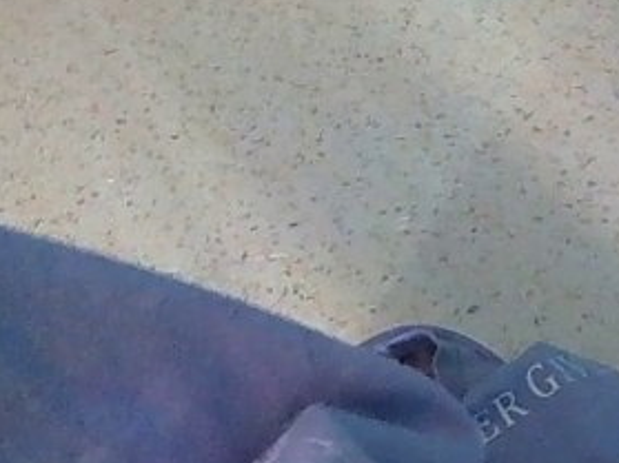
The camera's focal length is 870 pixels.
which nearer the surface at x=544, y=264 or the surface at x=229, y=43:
The surface at x=544, y=264
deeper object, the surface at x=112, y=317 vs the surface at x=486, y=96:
The surface at x=486, y=96
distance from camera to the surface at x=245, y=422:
12.1 cm
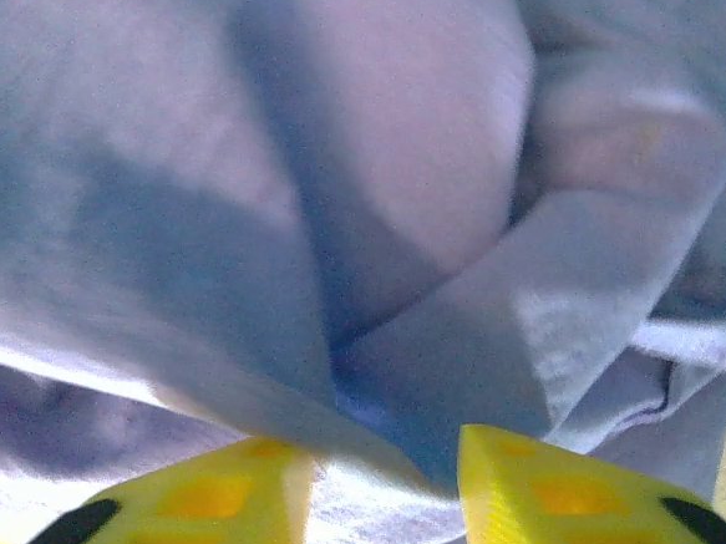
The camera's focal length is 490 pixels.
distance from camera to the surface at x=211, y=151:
10.2 cm
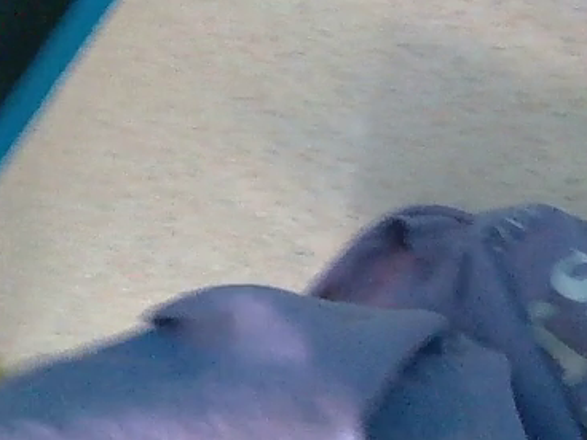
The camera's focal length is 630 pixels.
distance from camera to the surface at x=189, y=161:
46.3 cm
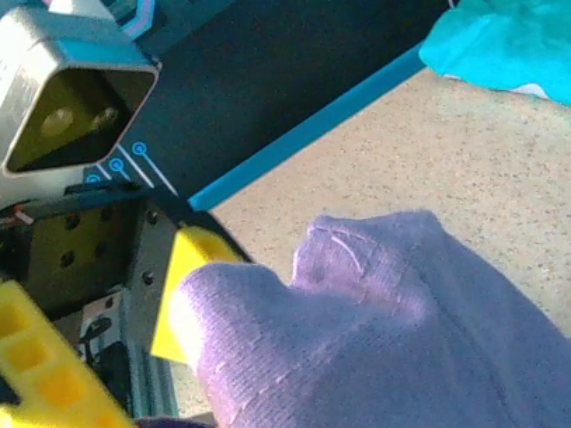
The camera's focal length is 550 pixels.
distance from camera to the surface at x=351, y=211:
53.9 cm
